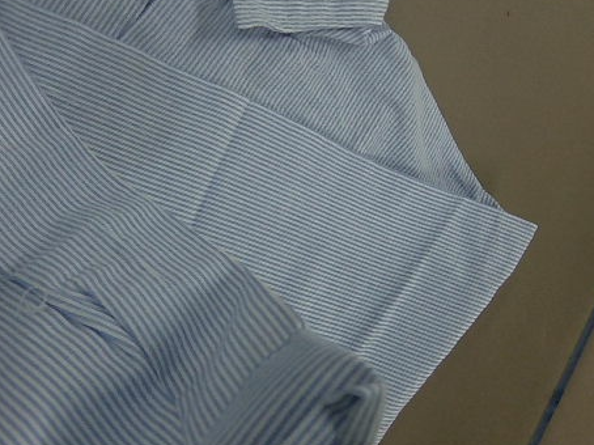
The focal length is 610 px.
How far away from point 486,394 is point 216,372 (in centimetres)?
27.5

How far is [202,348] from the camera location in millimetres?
223

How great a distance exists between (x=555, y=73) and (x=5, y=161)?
36.3cm

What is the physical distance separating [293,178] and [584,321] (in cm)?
28.0

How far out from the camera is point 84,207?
252mm

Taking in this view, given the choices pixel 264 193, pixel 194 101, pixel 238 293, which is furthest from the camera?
pixel 264 193

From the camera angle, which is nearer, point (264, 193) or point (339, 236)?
point (264, 193)

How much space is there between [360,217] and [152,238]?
143mm

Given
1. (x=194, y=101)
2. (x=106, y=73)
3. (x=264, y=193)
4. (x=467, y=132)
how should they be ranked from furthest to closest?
(x=467, y=132) > (x=264, y=193) > (x=194, y=101) > (x=106, y=73)

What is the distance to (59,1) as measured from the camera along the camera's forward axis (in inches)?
10.43

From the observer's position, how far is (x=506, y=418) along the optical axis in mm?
439

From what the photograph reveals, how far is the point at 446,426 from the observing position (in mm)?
412

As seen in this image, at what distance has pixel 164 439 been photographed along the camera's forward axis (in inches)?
8.90

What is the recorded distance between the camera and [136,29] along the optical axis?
281 millimetres

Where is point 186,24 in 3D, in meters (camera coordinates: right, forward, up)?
(-0.054, 0.295, 0.098)

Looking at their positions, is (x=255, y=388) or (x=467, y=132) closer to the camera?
(x=255, y=388)

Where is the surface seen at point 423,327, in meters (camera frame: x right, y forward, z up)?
(0.075, 0.364, -0.062)

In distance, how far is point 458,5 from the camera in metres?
0.380

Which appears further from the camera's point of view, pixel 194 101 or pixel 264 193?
pixel 264 193

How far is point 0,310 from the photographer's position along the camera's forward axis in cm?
23.4

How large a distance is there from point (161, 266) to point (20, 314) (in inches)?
2.19

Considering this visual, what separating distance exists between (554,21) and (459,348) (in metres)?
0.237

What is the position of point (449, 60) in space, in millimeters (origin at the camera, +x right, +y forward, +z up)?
(96, 381, 102)
